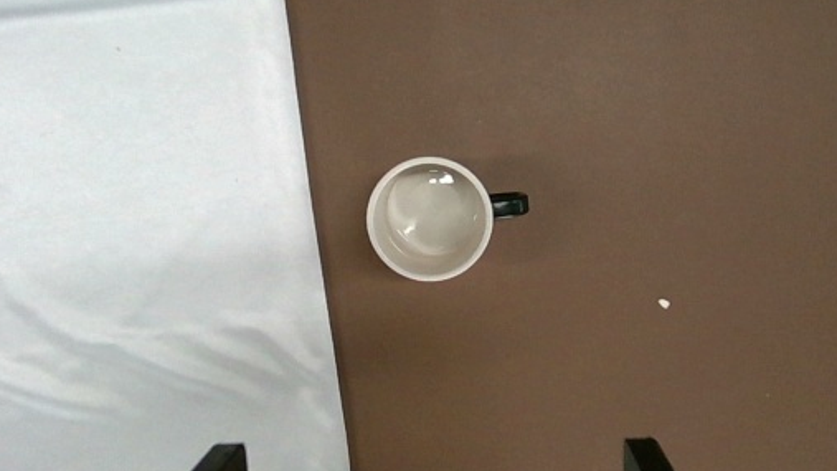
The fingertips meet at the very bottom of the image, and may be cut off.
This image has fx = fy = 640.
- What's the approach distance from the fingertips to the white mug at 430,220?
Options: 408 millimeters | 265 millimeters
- 408 millimeters
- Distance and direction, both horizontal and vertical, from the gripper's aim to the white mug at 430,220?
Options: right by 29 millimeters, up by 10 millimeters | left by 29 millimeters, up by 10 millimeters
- left by 29 millimeters, up by 10 millimeters
